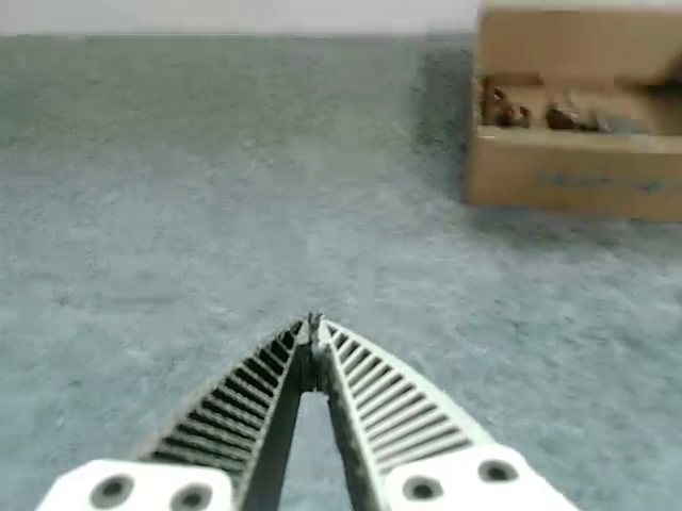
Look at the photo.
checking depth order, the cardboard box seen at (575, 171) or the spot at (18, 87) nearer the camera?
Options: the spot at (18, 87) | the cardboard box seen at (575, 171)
the cardboard box seen at (575, 171)
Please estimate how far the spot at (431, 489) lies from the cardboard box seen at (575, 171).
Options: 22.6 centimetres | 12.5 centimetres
22.6 centimetres
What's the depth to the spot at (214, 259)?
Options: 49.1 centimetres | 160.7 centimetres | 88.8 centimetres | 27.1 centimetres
27.1 centimetres
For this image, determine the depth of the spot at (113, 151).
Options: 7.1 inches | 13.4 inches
13.4 inches
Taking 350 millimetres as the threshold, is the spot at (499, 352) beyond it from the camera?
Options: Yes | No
No
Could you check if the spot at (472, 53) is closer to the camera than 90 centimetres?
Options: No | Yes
Yes
